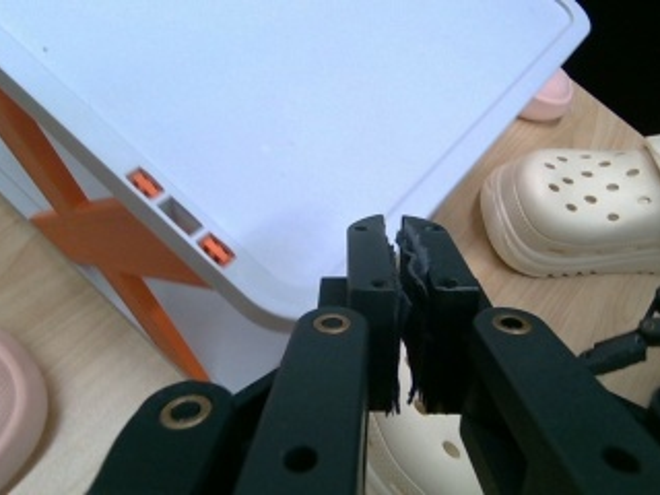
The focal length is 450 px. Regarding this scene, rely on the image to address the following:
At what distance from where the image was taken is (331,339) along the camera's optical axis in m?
0.067

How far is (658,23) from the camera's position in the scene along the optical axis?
0.594 meters

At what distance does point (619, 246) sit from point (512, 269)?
84 millimetres

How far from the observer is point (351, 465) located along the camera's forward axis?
4.8cm

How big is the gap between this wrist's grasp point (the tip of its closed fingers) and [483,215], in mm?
271

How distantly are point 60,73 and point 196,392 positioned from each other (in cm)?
11.5

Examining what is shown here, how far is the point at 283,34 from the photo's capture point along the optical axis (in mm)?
162

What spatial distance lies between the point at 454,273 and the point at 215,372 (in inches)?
8.02

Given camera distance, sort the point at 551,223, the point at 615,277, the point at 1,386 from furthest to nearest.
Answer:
the point at 615,277, the point at 551,223, the point at 1,386

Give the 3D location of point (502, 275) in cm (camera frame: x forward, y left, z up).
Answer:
(35.6, -13.9, -2.3)

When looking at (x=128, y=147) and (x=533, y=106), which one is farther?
(x=533, y=106)

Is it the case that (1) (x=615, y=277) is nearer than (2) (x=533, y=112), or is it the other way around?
(1) (x=615, y=277)

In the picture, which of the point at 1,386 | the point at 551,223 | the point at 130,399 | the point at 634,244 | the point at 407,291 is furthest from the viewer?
the point at 634,244

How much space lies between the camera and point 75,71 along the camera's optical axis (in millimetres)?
133

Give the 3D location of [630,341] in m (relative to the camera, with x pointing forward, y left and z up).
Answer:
(0.238, -0.165, -0.052)

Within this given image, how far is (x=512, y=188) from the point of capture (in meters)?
0.333

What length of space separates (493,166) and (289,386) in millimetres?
401

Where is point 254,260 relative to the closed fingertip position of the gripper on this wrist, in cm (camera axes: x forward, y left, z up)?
(0.7, 3.4, -0.1)

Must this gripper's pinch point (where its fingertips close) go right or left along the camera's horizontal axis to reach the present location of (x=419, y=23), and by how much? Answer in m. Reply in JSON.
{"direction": "right", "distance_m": 0.024}

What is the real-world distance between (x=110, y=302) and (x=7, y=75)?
167 millimetres

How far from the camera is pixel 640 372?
0.347 metres

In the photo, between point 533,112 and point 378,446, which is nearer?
point 378,446

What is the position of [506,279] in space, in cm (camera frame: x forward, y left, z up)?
(35.5, -14.2, -2.6)

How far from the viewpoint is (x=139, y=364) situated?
25.9 centimetres

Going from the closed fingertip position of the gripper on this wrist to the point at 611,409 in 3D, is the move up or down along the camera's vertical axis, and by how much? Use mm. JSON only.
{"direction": "down", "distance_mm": 18}

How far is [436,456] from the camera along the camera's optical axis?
0.254 meters

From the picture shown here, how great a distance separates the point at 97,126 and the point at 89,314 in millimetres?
176
